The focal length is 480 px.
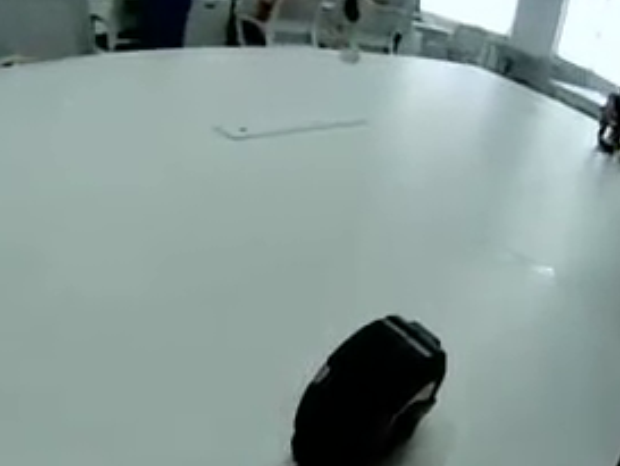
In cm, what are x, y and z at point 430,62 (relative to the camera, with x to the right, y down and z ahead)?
(49.0, -68.1, 181.3)

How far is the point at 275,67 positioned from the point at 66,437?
1.053 m

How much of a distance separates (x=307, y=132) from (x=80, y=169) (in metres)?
0.355

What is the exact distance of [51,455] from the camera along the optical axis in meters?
0.216

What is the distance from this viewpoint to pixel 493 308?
42.4cm

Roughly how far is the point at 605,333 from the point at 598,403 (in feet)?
0.377

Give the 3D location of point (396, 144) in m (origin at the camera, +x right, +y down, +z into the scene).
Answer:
(0.141, -0.144, 0.769)

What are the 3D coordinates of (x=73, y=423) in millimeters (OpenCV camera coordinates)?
(-135, 110, 239)

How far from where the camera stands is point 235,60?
1.143 metres

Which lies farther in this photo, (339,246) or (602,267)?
(602,267)

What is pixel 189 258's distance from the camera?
1.313 feet

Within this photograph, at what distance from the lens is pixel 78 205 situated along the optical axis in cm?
43.9

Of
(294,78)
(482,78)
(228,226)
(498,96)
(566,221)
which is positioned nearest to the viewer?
(228,226)

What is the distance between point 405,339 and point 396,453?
0.305 ft

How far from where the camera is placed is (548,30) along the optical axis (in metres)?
4.696

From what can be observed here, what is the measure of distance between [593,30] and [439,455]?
18.562 feet

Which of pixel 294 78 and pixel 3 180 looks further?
pixel 294 78

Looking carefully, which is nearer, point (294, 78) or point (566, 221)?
point (566, 221)

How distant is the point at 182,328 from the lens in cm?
32.8

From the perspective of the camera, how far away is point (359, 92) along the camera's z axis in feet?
3.454

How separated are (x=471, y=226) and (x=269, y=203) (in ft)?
0.805

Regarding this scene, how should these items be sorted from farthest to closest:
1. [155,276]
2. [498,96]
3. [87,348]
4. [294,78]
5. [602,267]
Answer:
[498,96] > [294,78] > [602,267] > [155,276] > [87,348]

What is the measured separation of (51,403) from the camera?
245mm
